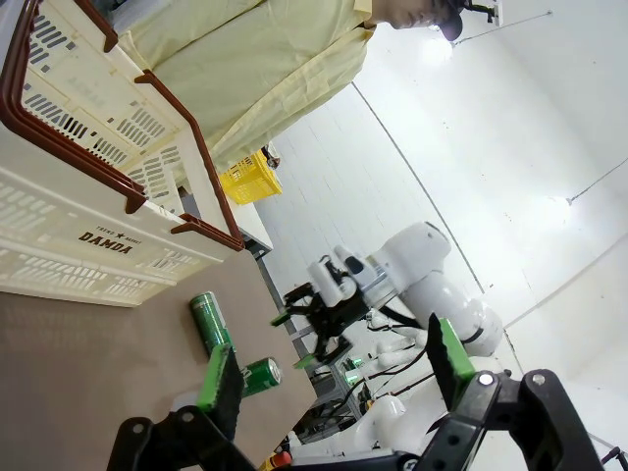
For this photo, is the spot at pixel (x=54, y=150) or the basket seen at (x=87, y=246) closer to the camera? Reply in plain English. -> Between the spot at pixel (x=54, y=150) and the basket seen at (x=87, y=246), the lens is nearest to the spot at pixel (x=54, y=150).
Please compare the spot at pixel (x=611, y=148) and the spot at pixel (x=245, y=333) and say which is nearer to the camera. Reply in plain English. -> Looking at the spot at pixel (x=611, y=148) and the spot at pixel (x=245, y=333), the camera sits closer to the spot at pixel (x=245, y=333).
Can you estimate how far the spot at pixel (x=557, y=408) is from the basket seen at (x=87, y=246)? Reply in plain English. -> Going straight from the basket seen at (x=87, y=246) to the spot at pixel (x=557, y=408) covers 14.0 inches.
Give the 3D distance separating the spot at pixel (x=537, y=334) and the spot at pixel (x=611, y=148). Reply in plain English. -> In the real scene, the spot at pixel (x=537, y=334) and the spot at pixel (x=611, y=148) are separated by 108.9 inches, point to point.
How far away from the viewer does the spot at pixel (x=537, y=334) sit? Reply in plain English. -> From the viewpoint of this photo, the spot at pixel (x=537, y=334) is 155.3 inches away.
